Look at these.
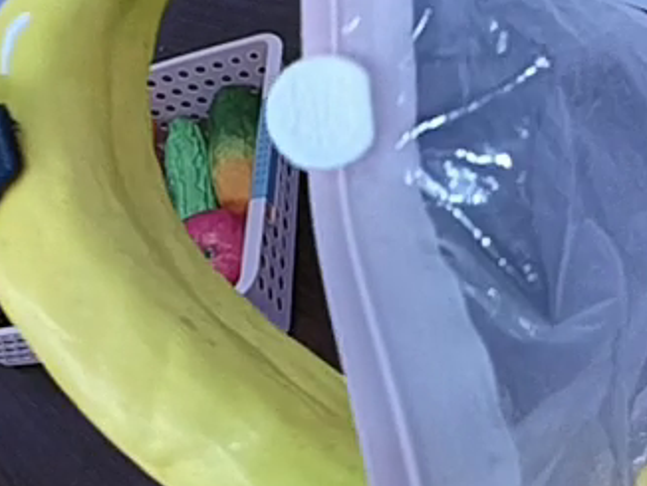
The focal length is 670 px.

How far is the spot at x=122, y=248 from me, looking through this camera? 4.9 in
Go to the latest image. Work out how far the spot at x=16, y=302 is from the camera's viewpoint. 4.7 in
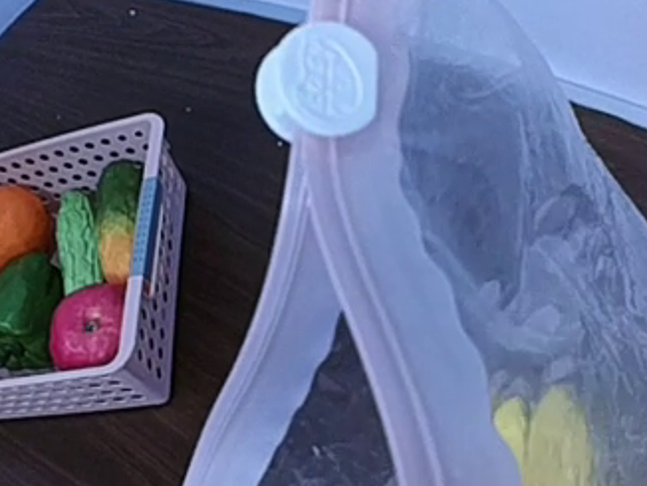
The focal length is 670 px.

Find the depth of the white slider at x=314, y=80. 3.3 in
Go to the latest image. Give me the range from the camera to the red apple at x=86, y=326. 16.4 in
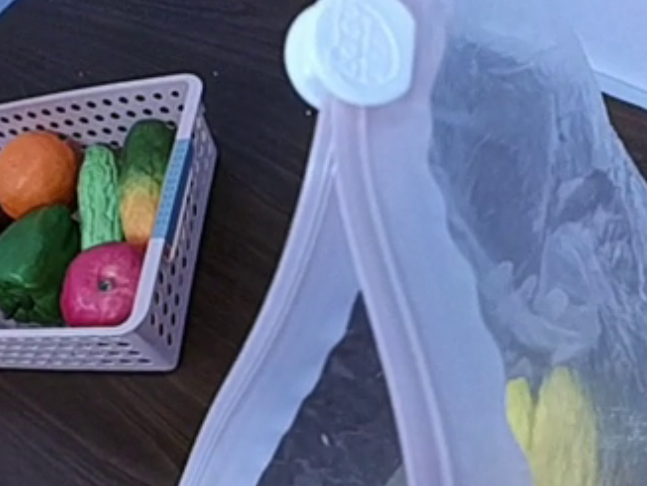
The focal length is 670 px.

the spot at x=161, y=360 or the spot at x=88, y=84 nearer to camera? The spot at x=161, y=360
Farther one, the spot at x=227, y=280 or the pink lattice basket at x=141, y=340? The spot at x=227, y=280
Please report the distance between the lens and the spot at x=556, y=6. 19.9 in
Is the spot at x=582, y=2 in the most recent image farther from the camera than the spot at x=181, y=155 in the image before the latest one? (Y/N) N
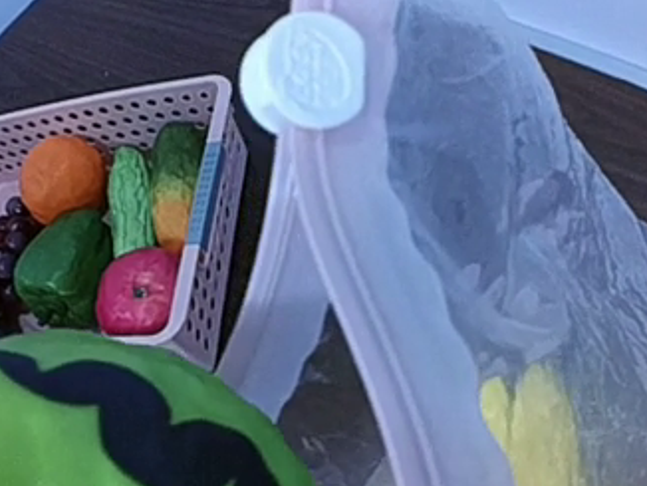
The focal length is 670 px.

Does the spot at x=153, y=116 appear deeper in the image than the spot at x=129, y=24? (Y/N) N
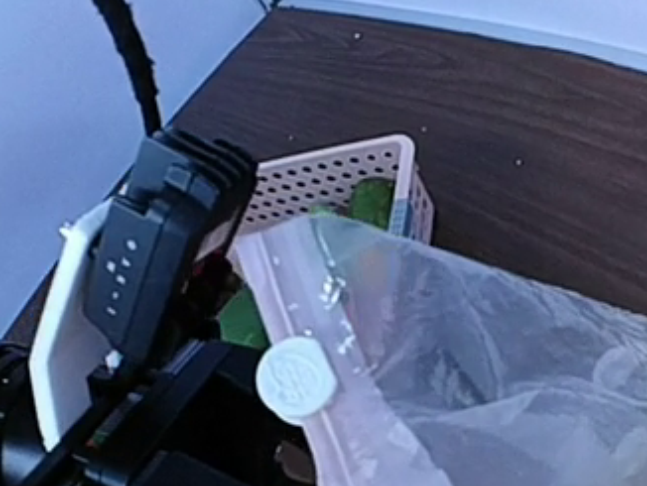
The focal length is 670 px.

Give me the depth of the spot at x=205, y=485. 6.3 in
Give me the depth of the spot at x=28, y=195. 33.0 in
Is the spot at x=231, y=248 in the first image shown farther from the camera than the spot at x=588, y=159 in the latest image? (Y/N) N
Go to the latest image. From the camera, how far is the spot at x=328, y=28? 31.9 in
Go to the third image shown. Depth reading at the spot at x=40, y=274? 17.6 in
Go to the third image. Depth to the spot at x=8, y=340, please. 16.2 in
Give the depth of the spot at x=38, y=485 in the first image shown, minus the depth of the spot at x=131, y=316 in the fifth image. 12.4 in
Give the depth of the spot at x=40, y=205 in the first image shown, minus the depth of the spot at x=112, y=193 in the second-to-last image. -15.2 in
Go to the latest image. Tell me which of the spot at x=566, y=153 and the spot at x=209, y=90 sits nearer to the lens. The spot at x=566, y=153
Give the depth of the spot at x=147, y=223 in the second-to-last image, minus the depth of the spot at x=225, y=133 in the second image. -3.7 in
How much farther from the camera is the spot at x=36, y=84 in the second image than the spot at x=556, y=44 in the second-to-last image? 6.8 in
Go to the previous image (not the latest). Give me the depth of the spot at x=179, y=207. 18.2 in
